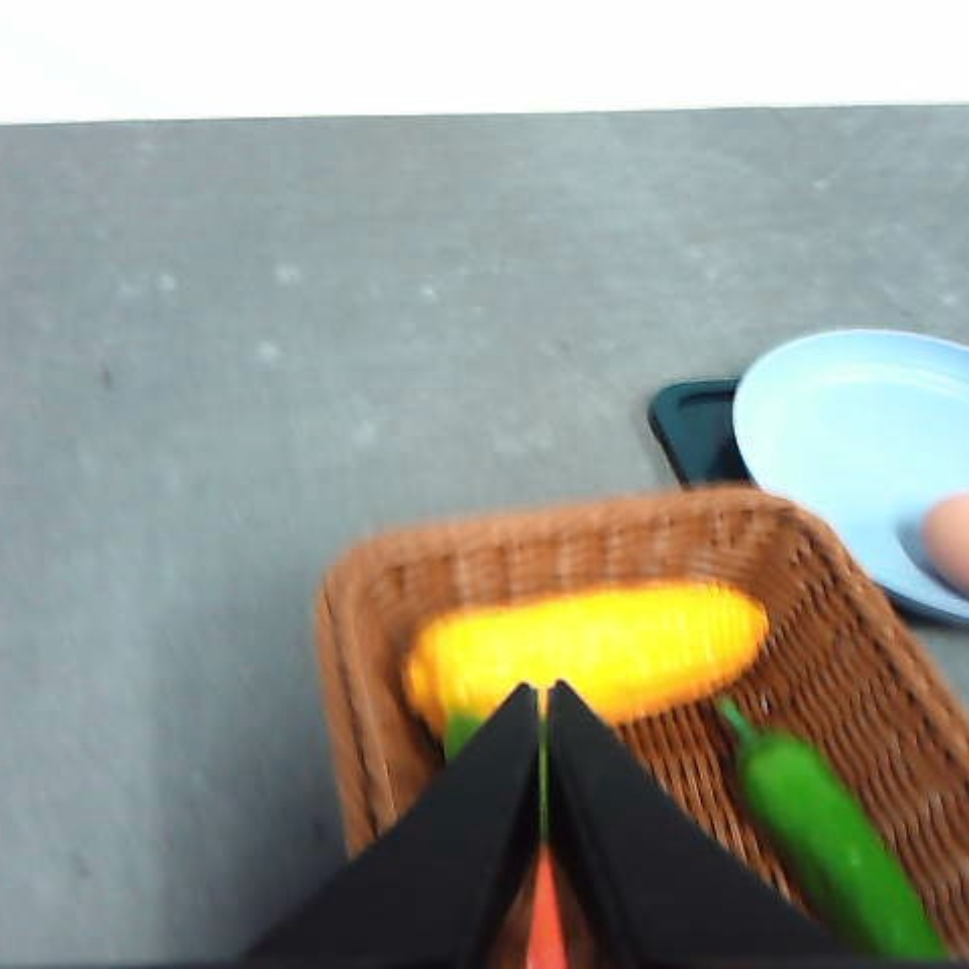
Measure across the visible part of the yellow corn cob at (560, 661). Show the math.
Actual span ~ 13.3 cm
Endpoints: (403, 679), (762, 639)
Apparent span = sqrt((762 - 403)**2 + (679 - 639)**2) = 361 px
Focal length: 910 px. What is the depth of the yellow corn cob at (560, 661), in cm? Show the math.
Depth = focal length * actual span / apparent span = 910 * 13.3 / 361 = 33.5 cm
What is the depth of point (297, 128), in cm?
68.6
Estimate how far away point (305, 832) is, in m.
0.32
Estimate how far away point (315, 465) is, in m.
0.44
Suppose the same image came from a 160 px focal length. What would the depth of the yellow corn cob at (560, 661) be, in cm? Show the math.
Depth = focal length * actual span / apparent span = 160 * 13.3 / 361 = 5.9 cm
